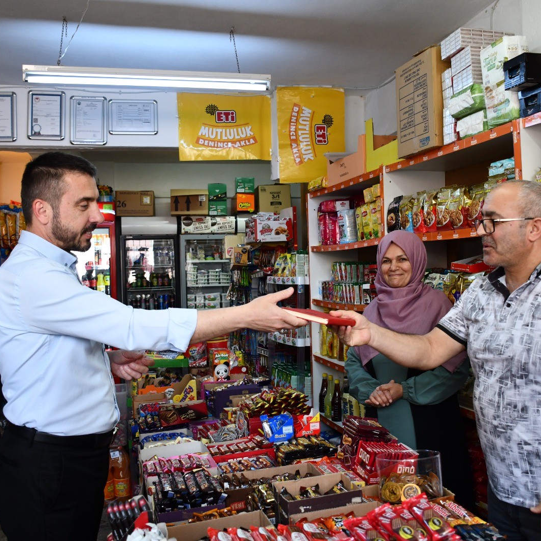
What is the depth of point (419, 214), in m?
3.768
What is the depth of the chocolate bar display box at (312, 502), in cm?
191.8
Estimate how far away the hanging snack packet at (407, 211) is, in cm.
392.8
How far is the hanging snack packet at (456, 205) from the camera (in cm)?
338.5
